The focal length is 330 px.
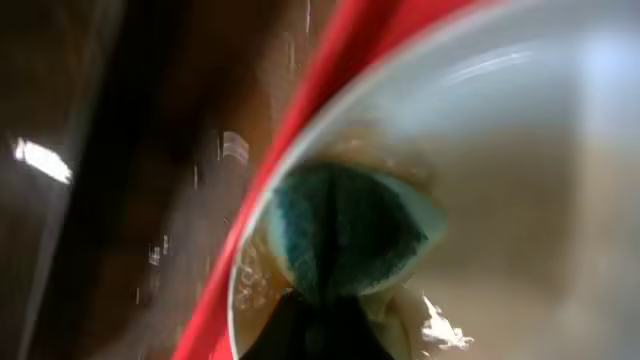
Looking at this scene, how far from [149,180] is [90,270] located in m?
0.04

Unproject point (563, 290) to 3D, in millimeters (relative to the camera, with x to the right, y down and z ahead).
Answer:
(86, 39, 113)

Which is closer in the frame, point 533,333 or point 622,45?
point 622,45

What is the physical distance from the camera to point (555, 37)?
3.23 inches

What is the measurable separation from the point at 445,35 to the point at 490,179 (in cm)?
4.7

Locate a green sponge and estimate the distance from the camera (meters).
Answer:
[340,225], 0.096 meters

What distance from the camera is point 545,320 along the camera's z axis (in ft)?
0.38

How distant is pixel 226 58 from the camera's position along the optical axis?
85 millimetres

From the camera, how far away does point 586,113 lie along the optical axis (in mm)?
90

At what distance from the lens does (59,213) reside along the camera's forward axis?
10.0 centimetres

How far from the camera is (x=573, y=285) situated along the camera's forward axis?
0.11 m

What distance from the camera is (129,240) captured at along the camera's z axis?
105 mm

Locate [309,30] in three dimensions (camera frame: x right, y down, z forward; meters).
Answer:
(-0.003, -0.038, 0.083)

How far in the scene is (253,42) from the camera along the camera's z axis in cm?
8.4

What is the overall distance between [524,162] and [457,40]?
0.143 feet

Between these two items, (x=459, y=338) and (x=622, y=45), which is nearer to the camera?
(x=622, y=45)

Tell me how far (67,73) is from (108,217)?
0.142 ft
